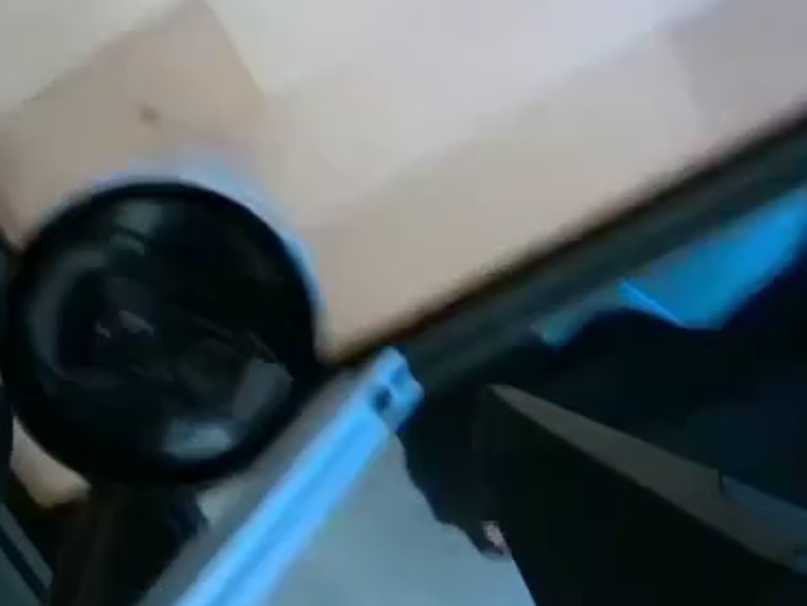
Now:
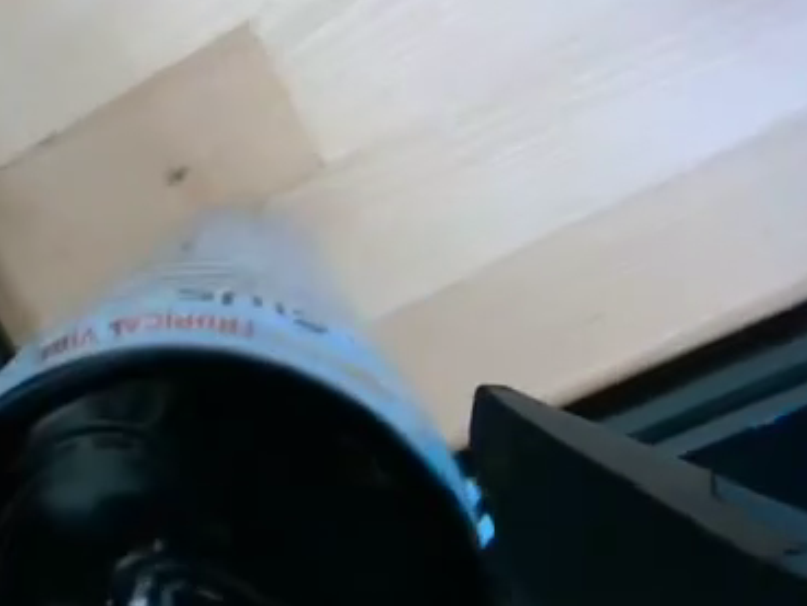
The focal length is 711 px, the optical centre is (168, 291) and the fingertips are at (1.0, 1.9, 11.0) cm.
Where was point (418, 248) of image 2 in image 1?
[343, 163]
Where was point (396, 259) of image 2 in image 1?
[326, 173]
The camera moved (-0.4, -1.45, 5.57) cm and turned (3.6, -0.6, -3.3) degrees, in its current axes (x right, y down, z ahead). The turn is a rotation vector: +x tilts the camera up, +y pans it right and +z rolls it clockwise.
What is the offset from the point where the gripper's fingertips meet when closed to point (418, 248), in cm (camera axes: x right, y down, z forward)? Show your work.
In image 1: (343, 163)
Lens distortion: small
With the camera's turn undone = (343, 163) rotated by (-3.6, 0.6, 3.3) degrees = (355, 219)
Shift in x = 355 - 418 = -63 px
Pixels from centre = 355 - 168 = 187 px
Depth = (focal length · move right - pixels from centre · move ahead) / shift = (711 · (-0.4) - 187 · 5.57) / (-63) = (-284.4 - 1041.59) / (-63) = -1325.99 / (-63) = 21.0 cm
Right of the camera = (x - centre x) · depth / focal length = (418 - 168) · 21.0 / 711 = 7.4 cm
Down from the camera = (y - centre y) · depth / focal length = (248 - 291) · 21.0 / 711 = -1.3 cm
From the fingertips = (right, down, depth) - fingertips = (7.4, -1.3, 21.0) - (1.0, 1.9, 11.0) = (6.4, -3.2, 10.0) cm
Between the fingers? no
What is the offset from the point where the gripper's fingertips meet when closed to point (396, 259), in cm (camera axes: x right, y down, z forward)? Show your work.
In image 1: (326, 173)
Lens distortion: small
With the camera's turn undone = (326, 173) rotated by (-3.6, 0.6, 3.3) degrees = (338, 228)
Shift in x = 338 - 396 = -58 px
Pixels from centre = 338 - 168 = 170 px
Depth = (focal length · move right - pixels from centre · move ahead) / shift = (711 · (-0.4) - 170 · 5.57) / (-58) = (-284.4 - 946.9) / (-58) = -1231.3 / (-58) = 21.2 cm
Right of the camera = (x - centre x) · depth / focal length = (396 - 168) · 21.2 / 711 = 6.8 cm
Down from the camera = (y - centre y) · depth / focal length = (259 - 291) · 21.2 / 711 = -1.0 cm
From the fingertips = (right, down, depth) - fingertips = (6.8, -1.0, 21.2) - (1.0, 1.9, 11.0) = (5.8, -2.9, 10.2) cm
Between the fingers? no
